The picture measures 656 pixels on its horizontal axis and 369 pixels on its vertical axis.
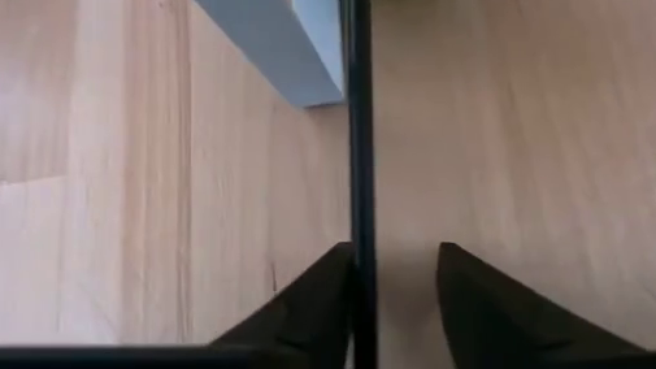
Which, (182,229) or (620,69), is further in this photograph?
(182,229)

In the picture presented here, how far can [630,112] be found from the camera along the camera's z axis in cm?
9.9

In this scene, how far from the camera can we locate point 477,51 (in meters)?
0.113

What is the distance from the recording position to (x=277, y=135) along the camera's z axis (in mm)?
125

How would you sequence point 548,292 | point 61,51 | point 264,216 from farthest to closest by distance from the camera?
1. point 61,51
2. point 264,216
3. point 548,292

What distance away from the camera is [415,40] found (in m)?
0.118

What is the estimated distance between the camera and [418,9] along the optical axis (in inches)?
4.71

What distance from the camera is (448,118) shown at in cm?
11.1

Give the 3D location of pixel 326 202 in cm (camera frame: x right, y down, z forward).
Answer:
(0.0, 0.5, 11.7)

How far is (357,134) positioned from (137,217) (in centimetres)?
8.0

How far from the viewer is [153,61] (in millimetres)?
142

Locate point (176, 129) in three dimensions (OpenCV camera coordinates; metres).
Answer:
(-0.047, -0.017, 0.135)

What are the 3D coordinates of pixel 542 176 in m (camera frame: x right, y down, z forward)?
(0.054, -0.002, 0.102)

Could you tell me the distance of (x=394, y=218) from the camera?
0.363 feet

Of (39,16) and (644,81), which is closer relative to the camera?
(644,81)

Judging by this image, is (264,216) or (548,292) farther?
(264,216)

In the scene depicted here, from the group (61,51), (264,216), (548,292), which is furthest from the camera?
(61,51)

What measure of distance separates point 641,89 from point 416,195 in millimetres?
62

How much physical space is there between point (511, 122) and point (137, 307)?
0.118 m

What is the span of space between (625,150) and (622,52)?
1.02 inches

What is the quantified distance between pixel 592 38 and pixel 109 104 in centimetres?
14.6

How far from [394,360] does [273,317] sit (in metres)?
0.050

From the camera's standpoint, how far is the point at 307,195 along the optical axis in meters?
0.119
